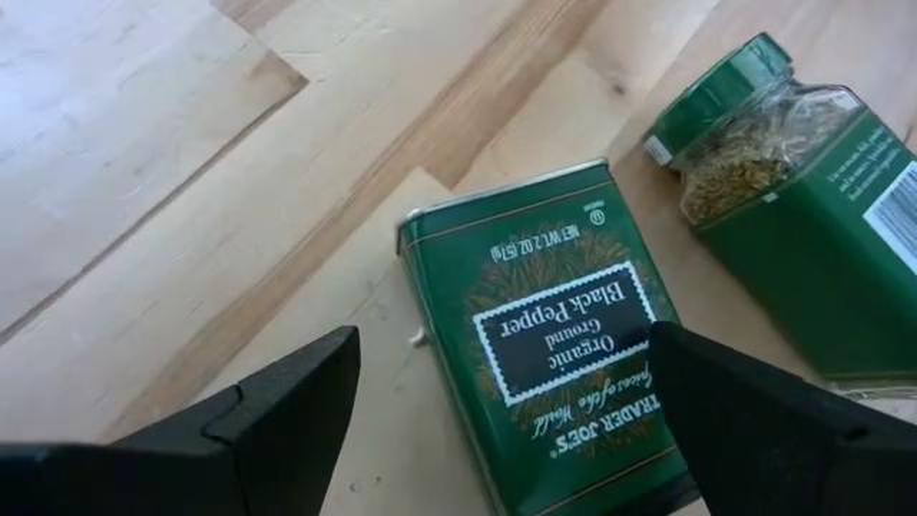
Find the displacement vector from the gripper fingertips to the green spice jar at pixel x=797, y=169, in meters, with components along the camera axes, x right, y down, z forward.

[0.076, -0.043, 0.009]

